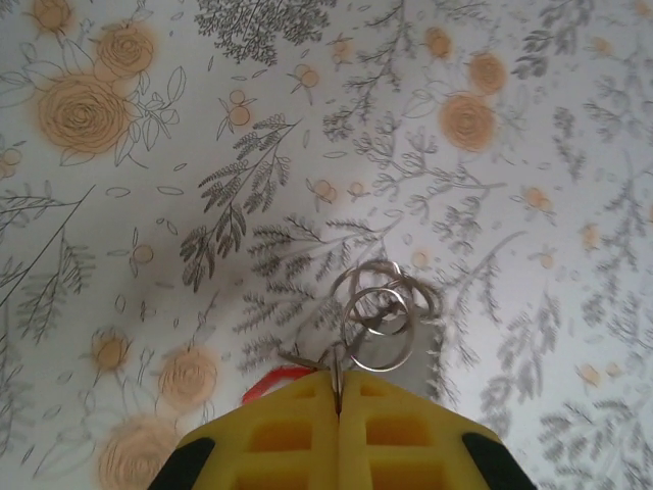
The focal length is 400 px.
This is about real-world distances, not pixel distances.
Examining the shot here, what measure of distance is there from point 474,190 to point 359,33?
121 mm

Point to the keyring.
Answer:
(380,311)

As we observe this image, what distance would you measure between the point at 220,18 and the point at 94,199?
12.3 centimetres

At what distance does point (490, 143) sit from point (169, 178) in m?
0.196

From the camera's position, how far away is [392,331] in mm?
222

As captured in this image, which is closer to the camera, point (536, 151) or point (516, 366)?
point (516, 366)

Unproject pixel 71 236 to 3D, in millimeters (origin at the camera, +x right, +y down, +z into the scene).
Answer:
(-125, -5, 191)

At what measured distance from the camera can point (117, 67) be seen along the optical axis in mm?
207

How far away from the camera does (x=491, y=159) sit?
25.4cm

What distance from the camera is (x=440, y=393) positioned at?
0.224 meters

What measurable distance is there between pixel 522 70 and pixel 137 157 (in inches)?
9.97

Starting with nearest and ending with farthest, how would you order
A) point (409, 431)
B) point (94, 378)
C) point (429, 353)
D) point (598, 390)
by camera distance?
point (409, 431)
point (94, 378)
point (429, 353)
point (598, 390)

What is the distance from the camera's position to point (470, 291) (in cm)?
23.7

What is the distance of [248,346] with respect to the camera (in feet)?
0.665

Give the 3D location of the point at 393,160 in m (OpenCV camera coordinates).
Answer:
(0.038, -0.051, 0.238)

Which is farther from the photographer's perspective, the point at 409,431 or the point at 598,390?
the point at 598,390

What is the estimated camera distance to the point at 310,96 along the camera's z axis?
0.231m

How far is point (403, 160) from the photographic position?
239 millimetres
